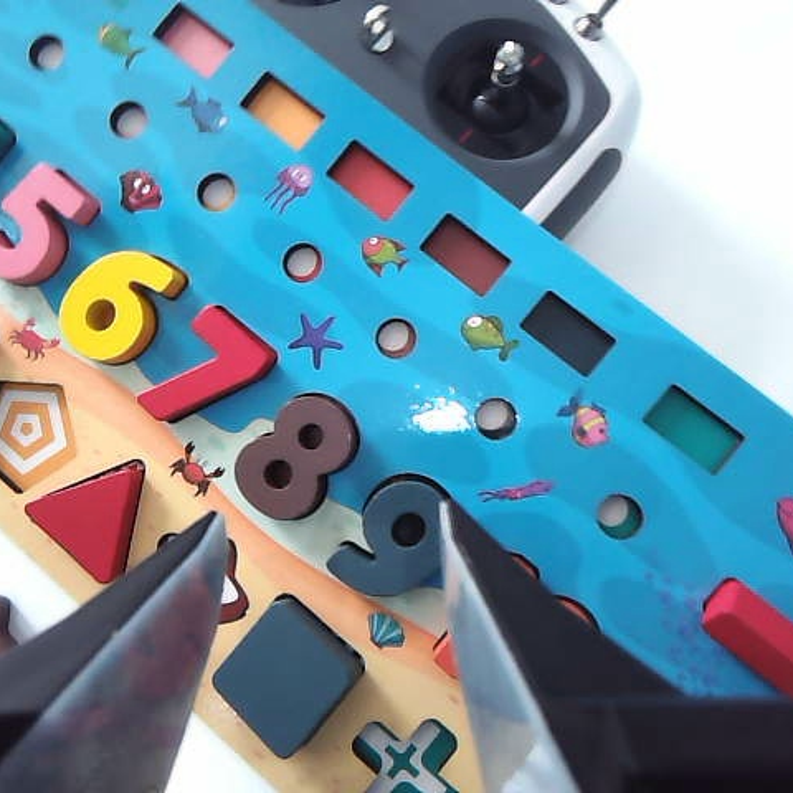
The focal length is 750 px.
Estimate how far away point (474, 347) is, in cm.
22.6
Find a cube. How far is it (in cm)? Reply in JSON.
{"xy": [288, 674], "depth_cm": 21.8}
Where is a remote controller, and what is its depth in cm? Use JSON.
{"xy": [499, 91], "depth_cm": 25.7}
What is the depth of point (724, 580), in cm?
21.2
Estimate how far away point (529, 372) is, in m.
0.223
